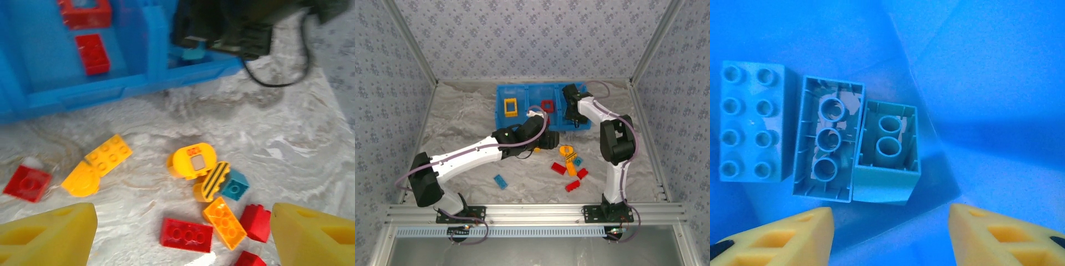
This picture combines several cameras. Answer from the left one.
what correction lines the end effector up with the long red brick at [186, 234]? horizontal and vertical
A: 0.005 meters to the right, then 0.161 meters up B: 0.005 meters to the right, then 0.161 meters down
Answer: B
Along the approach direction, how far must the gripper still advance to reach the long red brick at [186, 234]?
A: 0.074 meters B: 0.121 meters C: 0.325 meters D: 0.199 meters
Answer: B
